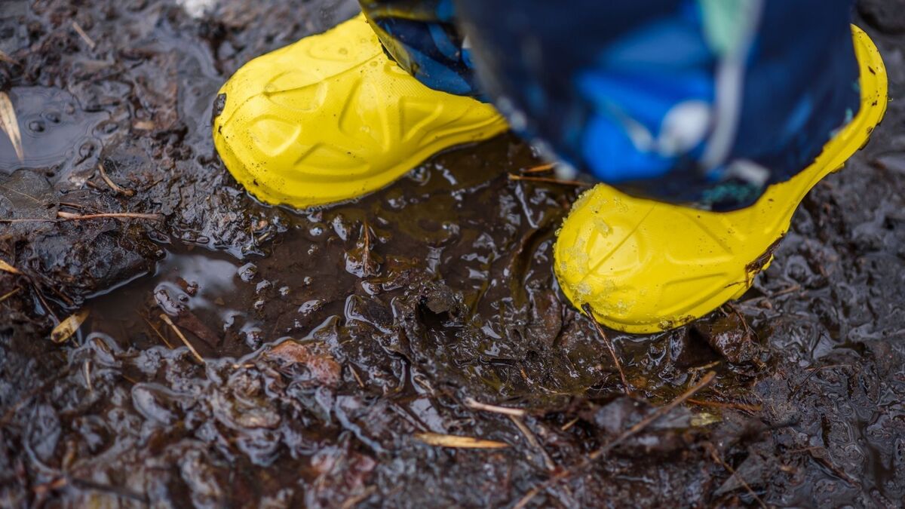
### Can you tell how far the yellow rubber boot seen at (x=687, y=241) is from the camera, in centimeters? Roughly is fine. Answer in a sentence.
Relative to the camera, the yellow rubber boot seen at (x=687, y=241) sits at a depth of 48 cm.

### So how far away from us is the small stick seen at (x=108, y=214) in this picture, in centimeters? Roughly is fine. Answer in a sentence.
Looking through the camera, the small stick seen at (x=108, y=214) is about 50 cm away.

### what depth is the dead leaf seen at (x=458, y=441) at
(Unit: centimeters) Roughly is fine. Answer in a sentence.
The dead leaf seen at (x=458, y=441) sits 45 cm from the camera.

